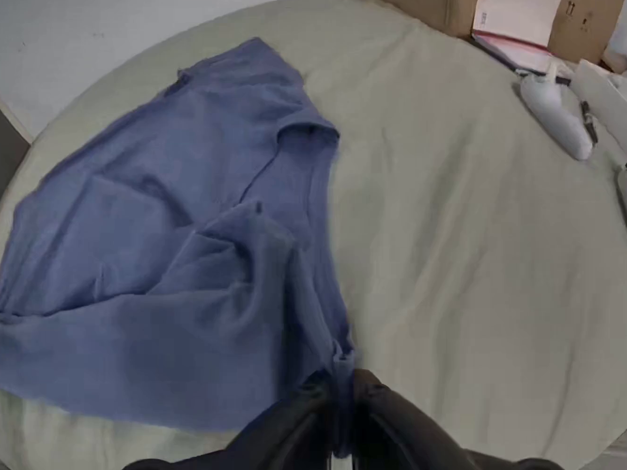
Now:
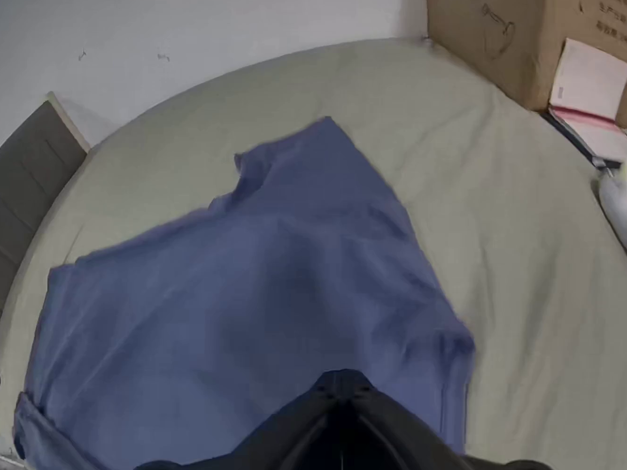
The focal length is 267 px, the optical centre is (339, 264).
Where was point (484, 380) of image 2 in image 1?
[389, 239]
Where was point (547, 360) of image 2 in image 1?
[467, 221]
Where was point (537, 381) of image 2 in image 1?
[458, 241]
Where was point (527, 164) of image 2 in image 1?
[440, 68]
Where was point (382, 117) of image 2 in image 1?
[297, 46]
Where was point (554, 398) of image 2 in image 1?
[484, 261]
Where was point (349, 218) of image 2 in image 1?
[250, 117]
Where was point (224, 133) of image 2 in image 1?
[153, 85]
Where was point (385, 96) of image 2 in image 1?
[304, 32]
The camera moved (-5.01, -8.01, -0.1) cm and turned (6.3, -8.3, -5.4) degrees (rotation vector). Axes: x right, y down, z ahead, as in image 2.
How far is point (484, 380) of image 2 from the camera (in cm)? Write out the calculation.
Match in image 1: (389, 239)
Lens distortion: too large to triangulate
Depth ≈ 16.8 cm
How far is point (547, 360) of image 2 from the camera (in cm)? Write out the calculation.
Match in image 1: (467, 221)
Lens distortion: too large to triangulate
Depth ≈ 16.4 cm
